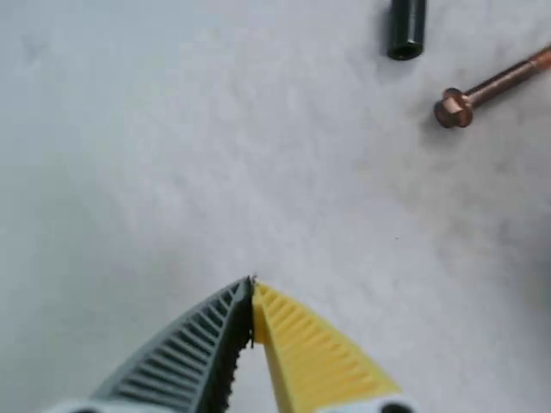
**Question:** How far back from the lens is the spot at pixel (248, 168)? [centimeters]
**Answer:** 21.4 cm.

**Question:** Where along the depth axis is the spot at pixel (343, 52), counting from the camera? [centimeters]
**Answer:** 21.0 cm.

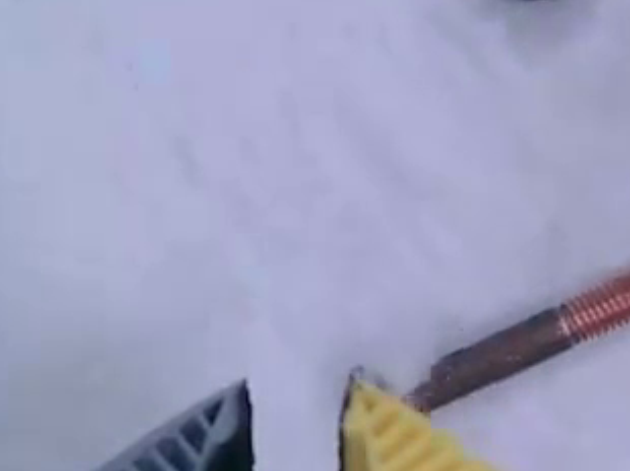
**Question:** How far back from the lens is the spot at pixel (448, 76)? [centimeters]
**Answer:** 20.5 cm.

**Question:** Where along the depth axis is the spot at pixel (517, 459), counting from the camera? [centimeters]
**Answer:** 20.6 cm.

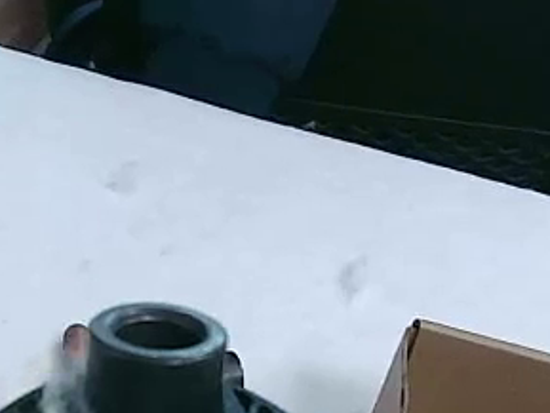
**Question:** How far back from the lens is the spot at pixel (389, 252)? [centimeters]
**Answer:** 40.1 cm.

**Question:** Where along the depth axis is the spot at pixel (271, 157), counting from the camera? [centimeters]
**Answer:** 45.7 cm.

